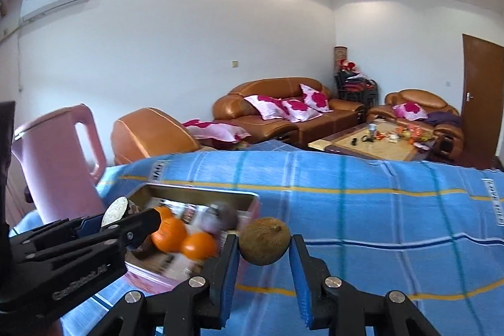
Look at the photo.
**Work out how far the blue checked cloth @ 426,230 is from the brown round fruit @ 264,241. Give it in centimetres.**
~24.9 centimetres

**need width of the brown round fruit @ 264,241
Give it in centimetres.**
~2.9 centimetres

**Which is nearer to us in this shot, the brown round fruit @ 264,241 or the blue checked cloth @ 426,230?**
the brown round fruit

